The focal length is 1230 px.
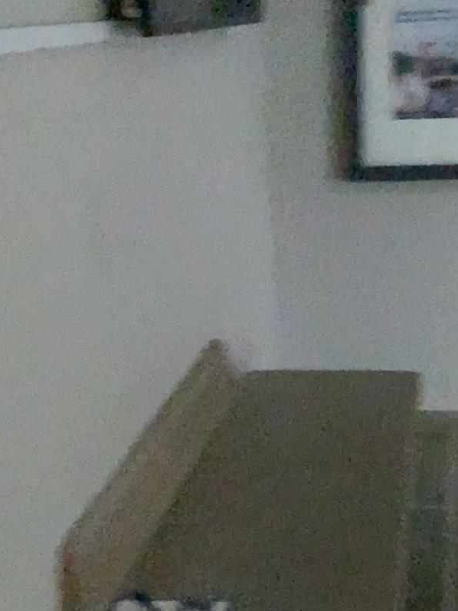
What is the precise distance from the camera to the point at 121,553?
7.38ft

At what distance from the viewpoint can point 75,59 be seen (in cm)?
213

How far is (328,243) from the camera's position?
4.12m

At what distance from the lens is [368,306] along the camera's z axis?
4.15 meters

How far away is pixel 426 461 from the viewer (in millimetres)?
3901

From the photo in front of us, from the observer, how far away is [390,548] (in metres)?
2.30

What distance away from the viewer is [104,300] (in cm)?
230

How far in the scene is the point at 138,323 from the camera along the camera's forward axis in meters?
2.53

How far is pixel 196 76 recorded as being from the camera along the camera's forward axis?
3.11m
